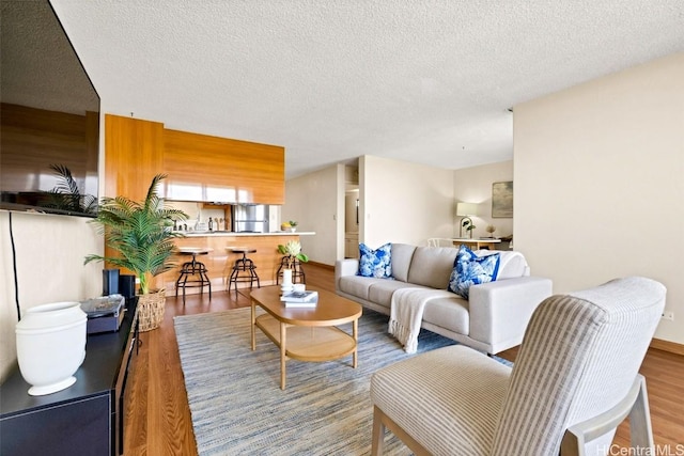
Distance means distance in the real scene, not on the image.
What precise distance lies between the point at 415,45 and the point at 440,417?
2539 mm

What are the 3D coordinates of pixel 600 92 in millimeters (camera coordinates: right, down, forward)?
(2560, -1346, 2957)

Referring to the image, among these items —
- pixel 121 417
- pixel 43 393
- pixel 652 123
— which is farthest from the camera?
pixel 652 123

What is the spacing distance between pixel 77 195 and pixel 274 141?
3787mm

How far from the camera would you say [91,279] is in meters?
2.63

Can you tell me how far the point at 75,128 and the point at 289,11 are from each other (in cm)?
150

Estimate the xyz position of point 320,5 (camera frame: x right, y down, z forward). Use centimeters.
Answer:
(-15, -147, 198)

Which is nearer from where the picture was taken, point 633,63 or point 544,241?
point 633,63

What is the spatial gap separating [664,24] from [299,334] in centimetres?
352

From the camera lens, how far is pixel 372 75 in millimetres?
2879

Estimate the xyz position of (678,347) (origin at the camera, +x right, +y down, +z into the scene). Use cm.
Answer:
(286, 102, 254)

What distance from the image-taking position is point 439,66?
2727mm

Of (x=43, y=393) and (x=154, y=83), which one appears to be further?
(x=154, y=83)

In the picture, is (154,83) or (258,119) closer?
(154,83)

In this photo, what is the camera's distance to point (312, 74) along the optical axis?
113 inches

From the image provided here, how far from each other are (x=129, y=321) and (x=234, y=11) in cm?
213

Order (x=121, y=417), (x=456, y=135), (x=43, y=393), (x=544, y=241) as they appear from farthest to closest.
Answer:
(x=456, y=135) → (x=544, y=241) → (x=121, y=417) → (x=43, y=393)

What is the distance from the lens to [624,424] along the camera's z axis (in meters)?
1.57

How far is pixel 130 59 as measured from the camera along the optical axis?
8.55 ft

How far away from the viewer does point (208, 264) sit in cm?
479

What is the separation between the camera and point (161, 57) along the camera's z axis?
8.44ft

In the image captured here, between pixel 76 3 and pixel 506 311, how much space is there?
11.9ft

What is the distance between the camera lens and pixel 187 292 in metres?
4.61
